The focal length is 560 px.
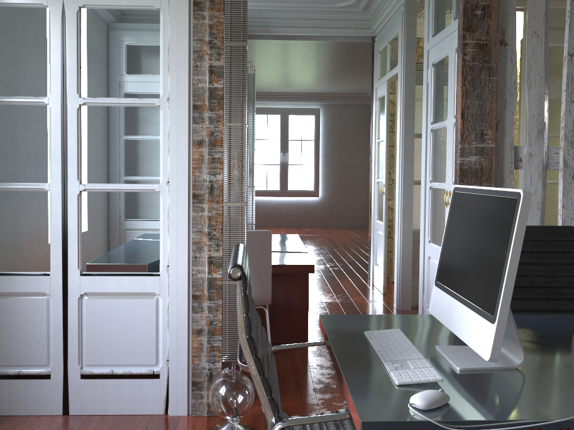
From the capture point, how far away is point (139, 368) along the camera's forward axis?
2.88 m

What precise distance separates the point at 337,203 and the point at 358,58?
464 centimetres

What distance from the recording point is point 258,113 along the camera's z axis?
40.1 ft

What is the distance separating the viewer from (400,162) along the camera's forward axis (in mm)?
5026

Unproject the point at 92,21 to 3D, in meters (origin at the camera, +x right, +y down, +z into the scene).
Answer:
(-0.97, -0.97, 2.74)

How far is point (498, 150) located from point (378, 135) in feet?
10.9

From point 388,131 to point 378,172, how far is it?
56 cm

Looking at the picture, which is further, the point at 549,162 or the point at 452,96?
the point at 452,96

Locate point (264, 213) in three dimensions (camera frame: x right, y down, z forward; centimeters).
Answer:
(-51, -3, 1252)

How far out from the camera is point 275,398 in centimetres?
139

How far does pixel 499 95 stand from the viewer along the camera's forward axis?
109 inches

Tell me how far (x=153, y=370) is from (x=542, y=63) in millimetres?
2511

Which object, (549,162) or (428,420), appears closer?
(428,420)

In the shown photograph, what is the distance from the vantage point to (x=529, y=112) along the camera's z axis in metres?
2.78

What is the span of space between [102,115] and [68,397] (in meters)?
1.45

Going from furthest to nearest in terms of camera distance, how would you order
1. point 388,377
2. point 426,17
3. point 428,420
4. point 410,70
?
point 410,70 > point 426,17 > point 388,377 > point 428,420

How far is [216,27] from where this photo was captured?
273 centimetres

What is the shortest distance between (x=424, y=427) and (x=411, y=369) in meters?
0.27

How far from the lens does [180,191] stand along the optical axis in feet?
9.17

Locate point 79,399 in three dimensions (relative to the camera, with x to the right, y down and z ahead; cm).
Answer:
(-106, 94, 287)

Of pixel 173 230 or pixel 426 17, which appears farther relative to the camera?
pixel 426 17

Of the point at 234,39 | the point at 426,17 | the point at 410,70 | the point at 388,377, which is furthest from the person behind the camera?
the point at 410,70

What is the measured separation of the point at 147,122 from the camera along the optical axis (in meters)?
2.79
